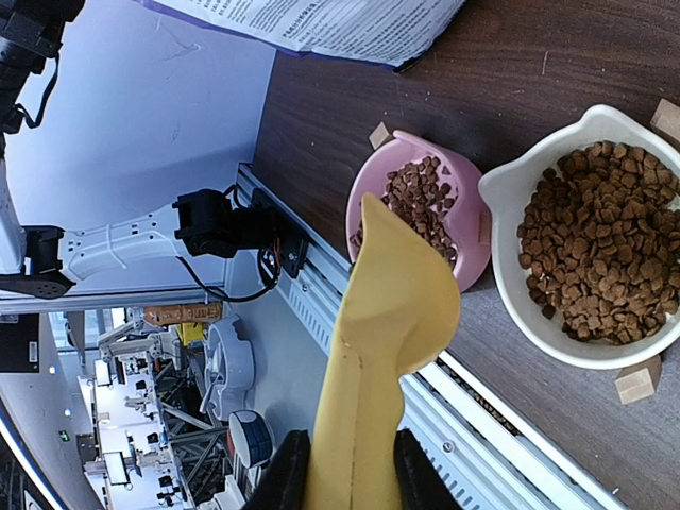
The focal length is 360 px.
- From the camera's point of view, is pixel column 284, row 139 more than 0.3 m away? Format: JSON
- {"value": true}
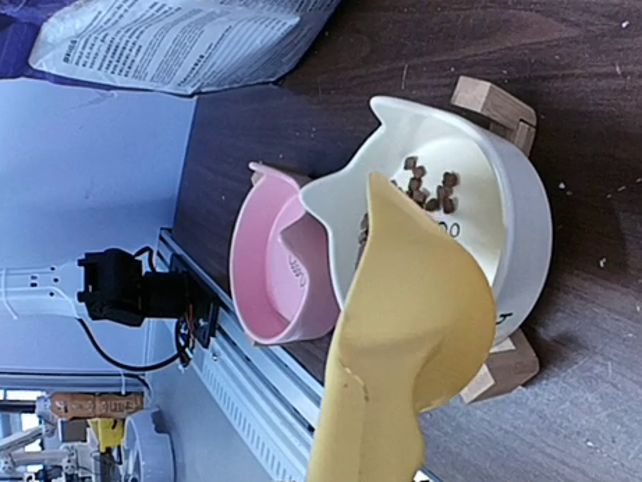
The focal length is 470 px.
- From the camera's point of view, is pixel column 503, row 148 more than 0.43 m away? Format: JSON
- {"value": false}
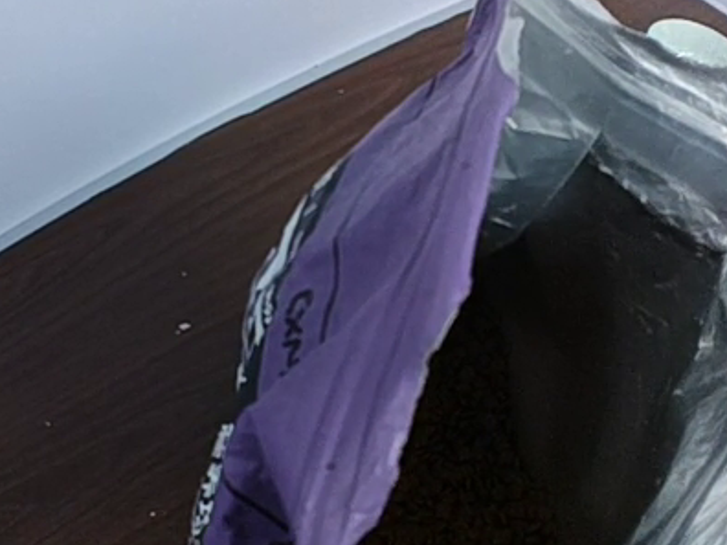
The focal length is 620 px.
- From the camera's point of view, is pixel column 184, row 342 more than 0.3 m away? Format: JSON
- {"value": true}
